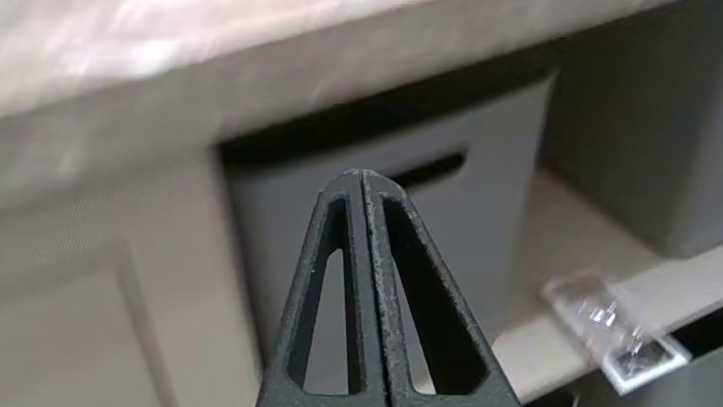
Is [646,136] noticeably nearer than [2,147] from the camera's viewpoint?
No

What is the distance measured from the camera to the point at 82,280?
310 millimetres

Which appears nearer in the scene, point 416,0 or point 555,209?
point 416,0

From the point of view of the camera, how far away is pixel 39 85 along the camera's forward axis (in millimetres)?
221

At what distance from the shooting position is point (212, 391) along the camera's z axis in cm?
39.3

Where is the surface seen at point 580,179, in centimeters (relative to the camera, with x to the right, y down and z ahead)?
(25.4, -2.7, 81.0)

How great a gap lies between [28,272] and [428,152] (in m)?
0.252

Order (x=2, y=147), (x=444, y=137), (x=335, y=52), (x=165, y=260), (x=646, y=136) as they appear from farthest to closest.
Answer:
(x=646, y=136) > (x=444, y=137) > (x=165, y=260) > (x=335, y=52) > (x=2, y=147)

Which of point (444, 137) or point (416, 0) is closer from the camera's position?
point (416, 0)

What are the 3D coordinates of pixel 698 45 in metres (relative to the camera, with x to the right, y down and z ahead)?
(0.287, -0.135, 0.602)

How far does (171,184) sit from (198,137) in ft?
0.170

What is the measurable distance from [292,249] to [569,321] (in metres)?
0.358

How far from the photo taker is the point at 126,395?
37.2 cm

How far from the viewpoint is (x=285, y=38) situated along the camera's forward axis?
255 mm

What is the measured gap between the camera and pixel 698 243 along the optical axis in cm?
73.0

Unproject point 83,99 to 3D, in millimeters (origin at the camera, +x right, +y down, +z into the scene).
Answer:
(-98, -36, 228)

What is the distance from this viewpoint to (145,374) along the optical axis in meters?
0.370

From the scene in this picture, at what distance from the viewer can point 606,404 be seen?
90.1 centimetres

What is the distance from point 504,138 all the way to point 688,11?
0.817 ft

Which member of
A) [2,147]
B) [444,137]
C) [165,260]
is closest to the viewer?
[2,147]

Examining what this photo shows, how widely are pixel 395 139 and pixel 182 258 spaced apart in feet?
0.519

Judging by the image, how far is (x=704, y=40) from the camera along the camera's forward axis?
594 mm

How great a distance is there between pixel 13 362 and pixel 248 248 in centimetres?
15.4
